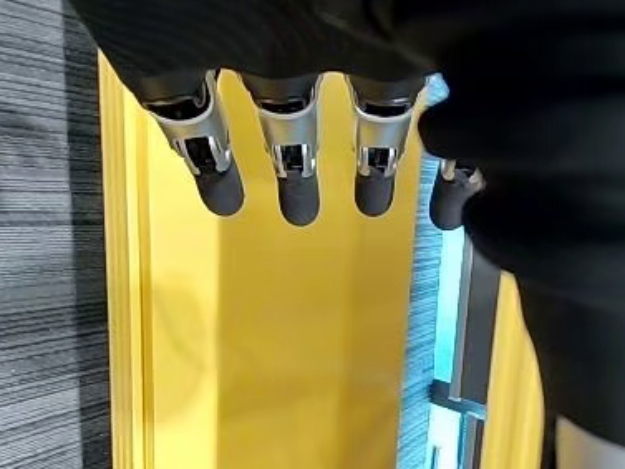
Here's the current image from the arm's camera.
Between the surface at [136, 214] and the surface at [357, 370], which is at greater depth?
the surface at [357, 370]
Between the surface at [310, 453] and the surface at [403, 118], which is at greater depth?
the surface at [310, 453]
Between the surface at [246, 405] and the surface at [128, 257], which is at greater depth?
the surface at [246, 405]
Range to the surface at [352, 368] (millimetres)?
around 625 millimetres
